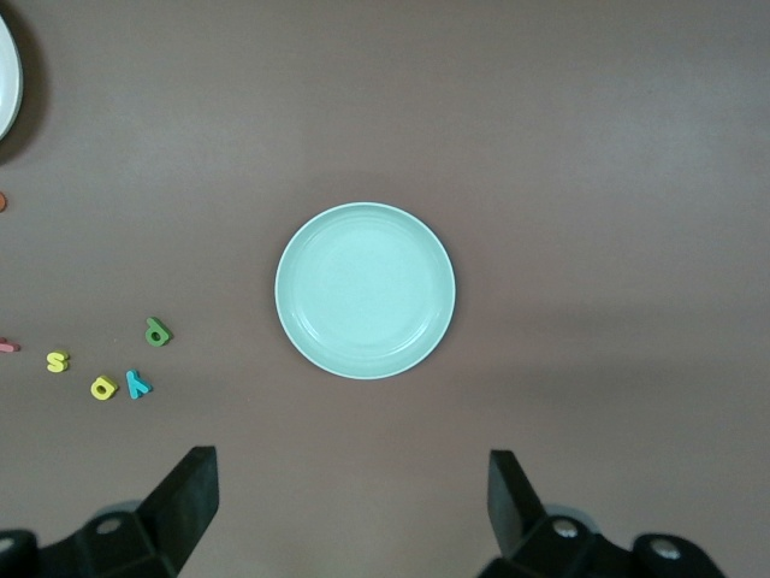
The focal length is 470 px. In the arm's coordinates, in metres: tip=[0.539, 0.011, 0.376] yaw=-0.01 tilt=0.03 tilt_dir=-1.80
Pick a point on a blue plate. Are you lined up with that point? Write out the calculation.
Blue plate: pixel (365, 277)
Spot straight below the gripper: (377, 296)
Error right in the picture ~ -0.013 m
Error up in the picture ~ 0.021 m
Picture right, in the arm's axes = (cos(yaw), sin(yaw)) = (cos(-0.01), sin(-0.01)) = (1.000, -0.010)
Picture up, in the arm's axes = (-sin(yaw), cos(yaw)) = (0.010, 1.000)
Move = error right * picture right + error up * picture up = -0.013 * (1.000, -0.010) + 0.021 * (0.010, 1.000) = (-0.013, 0.021) m
New position = tip + move = (0.539, 0.011) + (-0.013, 0.021) = (0.526, 0.032) m
Length of the move = sqrt((-0.013)**2 + 0.021**2) = 0.025 m
Lined up (within 0.02 m)? 0.025 >= 0.02, so no
